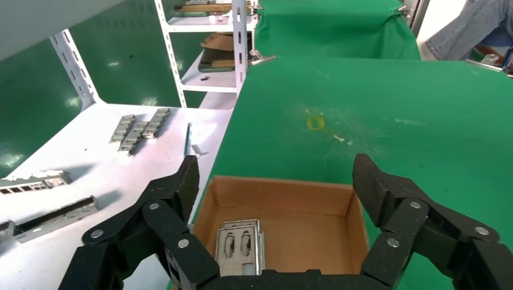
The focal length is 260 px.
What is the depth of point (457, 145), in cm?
45.3
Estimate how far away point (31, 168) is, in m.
0.601
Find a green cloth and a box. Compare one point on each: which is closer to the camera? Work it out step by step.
Green cloth: pixel (337, 28), depth ≈ 114.1 cm
Box: pixel (308, 212), depth ≈ 36.4 cm
Depths: 36.4 < 114.1
Closer to the camera: box
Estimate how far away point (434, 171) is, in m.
0.412
